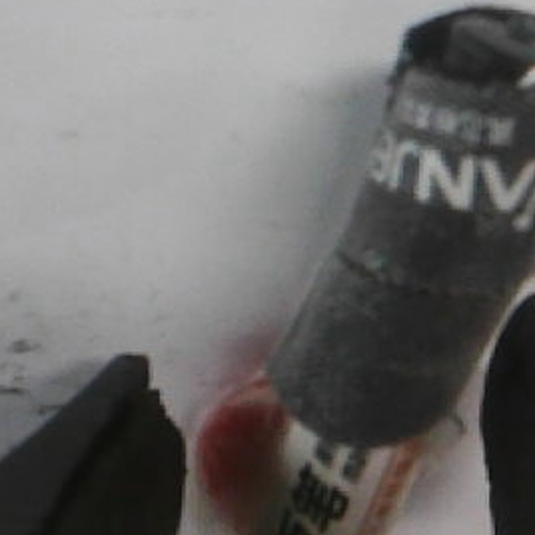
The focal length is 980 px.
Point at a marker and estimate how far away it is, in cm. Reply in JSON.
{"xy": [308, 456], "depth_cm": 10.5}
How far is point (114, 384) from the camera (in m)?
0.110
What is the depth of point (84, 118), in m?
0.115
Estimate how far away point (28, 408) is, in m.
0.133
